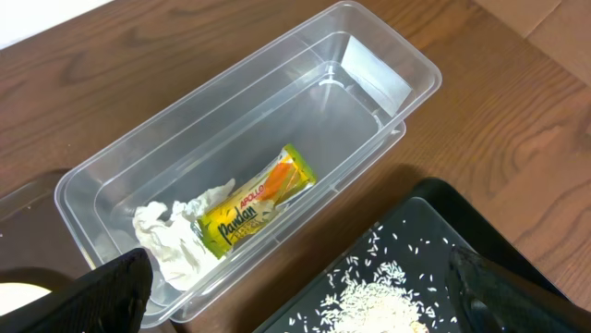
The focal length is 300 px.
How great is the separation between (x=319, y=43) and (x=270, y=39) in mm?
118

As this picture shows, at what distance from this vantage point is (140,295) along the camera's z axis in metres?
0.09

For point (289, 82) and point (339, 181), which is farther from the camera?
point (289, 82)

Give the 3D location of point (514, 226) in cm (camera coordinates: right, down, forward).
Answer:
(24.9, 6.8, 33.3)

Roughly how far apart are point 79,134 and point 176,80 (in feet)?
0.42

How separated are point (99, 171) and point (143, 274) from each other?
0.602ft

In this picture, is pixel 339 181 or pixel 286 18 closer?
pixel 339 181

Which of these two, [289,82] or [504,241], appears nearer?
[504,241]

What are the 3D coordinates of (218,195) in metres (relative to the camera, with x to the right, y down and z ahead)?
(-0.074, 0.030, 0.299)

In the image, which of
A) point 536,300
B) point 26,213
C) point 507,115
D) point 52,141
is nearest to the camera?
point 536,300

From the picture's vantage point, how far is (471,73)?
411 millimetres

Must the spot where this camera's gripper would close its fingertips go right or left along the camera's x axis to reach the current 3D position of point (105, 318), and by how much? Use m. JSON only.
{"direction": "left", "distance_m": 0.048}

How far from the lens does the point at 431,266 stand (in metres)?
0.30

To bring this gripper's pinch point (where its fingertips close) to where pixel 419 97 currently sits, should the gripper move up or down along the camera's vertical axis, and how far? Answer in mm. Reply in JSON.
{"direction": "up", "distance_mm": 96}

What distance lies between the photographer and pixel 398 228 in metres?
0.32

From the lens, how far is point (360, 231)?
321mm

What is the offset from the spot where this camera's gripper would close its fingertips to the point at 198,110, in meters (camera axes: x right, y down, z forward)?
(-0.085, -0.084, 0.175)

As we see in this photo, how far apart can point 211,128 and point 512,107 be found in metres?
0.39

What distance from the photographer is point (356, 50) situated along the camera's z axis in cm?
33.5

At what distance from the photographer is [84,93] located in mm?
369

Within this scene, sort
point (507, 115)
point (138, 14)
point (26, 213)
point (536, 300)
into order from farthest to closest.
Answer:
point (138, 14) > point (507, 115) > point (26, 213) > point (536, 300)

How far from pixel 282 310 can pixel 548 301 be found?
9.80 inches

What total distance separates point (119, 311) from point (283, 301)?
0.23 metres

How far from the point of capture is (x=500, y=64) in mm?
419

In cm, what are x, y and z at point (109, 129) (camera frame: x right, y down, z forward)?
(-21.7, -4.2, 35.2)

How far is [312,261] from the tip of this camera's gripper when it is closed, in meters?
0.22

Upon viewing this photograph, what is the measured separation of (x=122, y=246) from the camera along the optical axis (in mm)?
249
